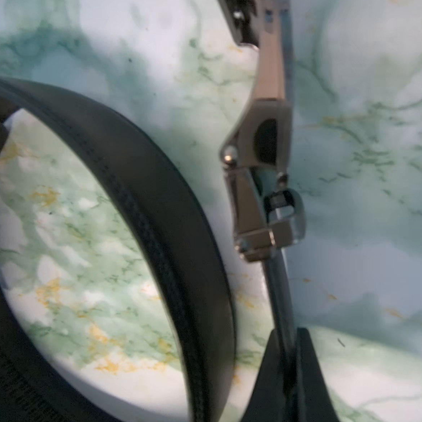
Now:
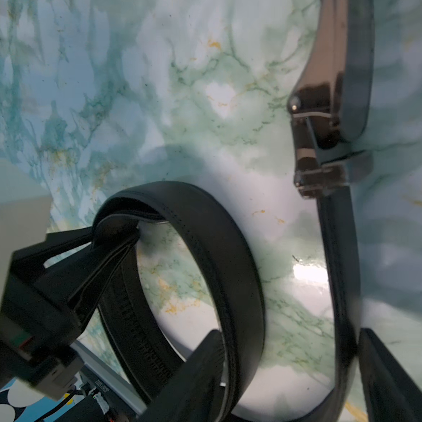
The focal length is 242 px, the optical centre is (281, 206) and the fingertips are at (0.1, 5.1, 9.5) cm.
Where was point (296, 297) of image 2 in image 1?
[331, 384]
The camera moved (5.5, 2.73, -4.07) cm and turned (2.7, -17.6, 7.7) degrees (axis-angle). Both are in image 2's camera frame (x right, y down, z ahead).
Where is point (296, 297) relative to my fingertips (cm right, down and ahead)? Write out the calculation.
Same point in image 1: (331, 384)
Lens distortion: small
Corrected for the turn = (331, 384) rotated by (-2.7, 17.6, -7.7) degrees = (451, 415)
Shift in x = 451 - 296 = 155 px
Pixels from centre = 451 - 281 = 170 px
Depth = (focal length * move right - pixels from centre * move ahead) / shift = (242 * 5.5 - 170 * (-4.07)) / 155 = (1331 - (-691.9)) / 155 = 2022.9 / 155 = 13.1 cm
Right of the camera ~ 0.8 cm
Down from the camera ~ 4.6 cm
Offset = (right, down, depth) - fingertips = (0.8, 4.6, 13.1) - (0.1, 5.1, 9.5) = (0.7, -0.5, 3.6) cm
Between the fingers? no
